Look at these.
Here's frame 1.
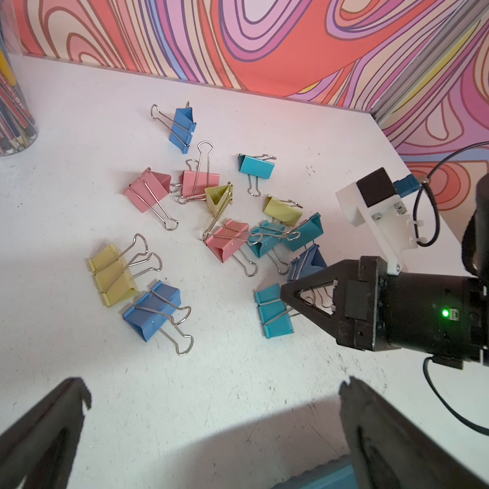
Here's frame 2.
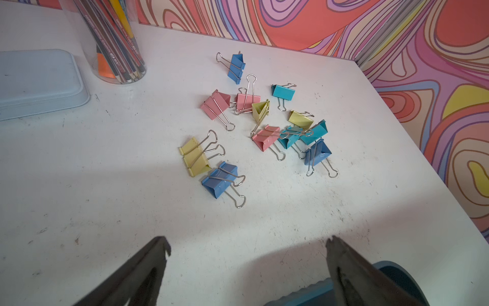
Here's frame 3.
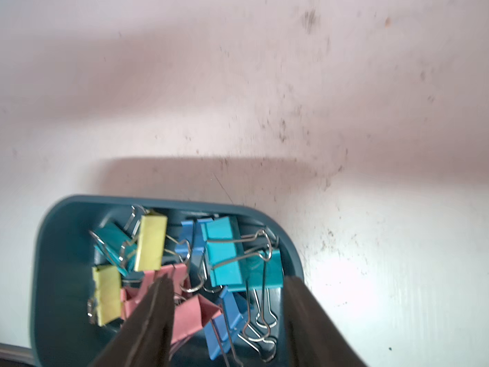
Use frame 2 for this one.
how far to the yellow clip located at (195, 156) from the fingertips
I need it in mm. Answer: approximately 193 mm
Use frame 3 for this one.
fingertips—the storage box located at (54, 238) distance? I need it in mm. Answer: approximately 237 mm
